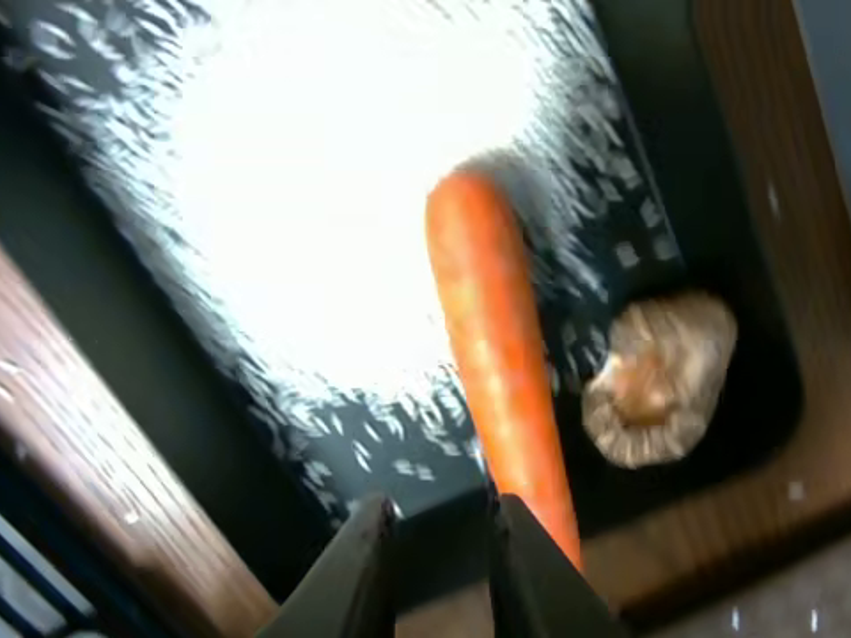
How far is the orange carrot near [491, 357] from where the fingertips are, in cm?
7.4 centimeters
